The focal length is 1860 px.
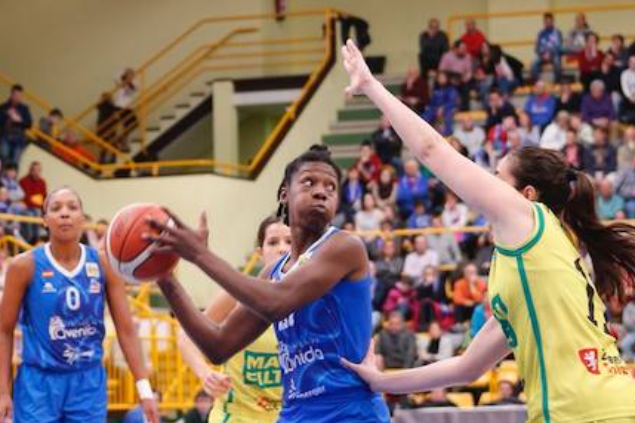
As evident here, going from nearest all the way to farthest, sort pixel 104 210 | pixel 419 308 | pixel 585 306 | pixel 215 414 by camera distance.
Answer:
pixel 585 306 < pixel 215 414 < pixel 419 308 < pixel 104 210

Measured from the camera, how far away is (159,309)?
91.3 feet

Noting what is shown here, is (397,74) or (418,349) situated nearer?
(418,349)

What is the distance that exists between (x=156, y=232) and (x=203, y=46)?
2859cm

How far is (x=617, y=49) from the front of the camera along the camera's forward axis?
95.8 ft

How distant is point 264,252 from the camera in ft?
26.9

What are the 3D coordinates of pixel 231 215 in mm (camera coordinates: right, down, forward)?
(-1368, 59, 29619)

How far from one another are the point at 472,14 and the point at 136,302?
11634 millimetres

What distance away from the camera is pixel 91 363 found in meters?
9.23

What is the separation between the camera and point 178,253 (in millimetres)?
4814

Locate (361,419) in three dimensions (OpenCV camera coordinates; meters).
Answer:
(0.14, 0.67, 6.04)

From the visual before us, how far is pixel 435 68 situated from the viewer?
1217 inches

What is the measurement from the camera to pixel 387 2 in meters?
33.2

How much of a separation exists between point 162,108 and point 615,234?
27.4 meters

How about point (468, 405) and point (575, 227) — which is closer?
point (575, 227)

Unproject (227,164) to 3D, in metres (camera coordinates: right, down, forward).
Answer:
(-1.45, -0.75, 29.92)

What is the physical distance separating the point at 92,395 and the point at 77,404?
0.32ft

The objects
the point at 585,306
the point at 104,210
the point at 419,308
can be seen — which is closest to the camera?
the point at 585,306

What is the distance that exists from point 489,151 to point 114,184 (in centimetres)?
629

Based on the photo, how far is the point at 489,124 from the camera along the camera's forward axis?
28518 millimetres

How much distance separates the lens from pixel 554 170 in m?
5.91

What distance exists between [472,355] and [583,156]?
2114 centimetres
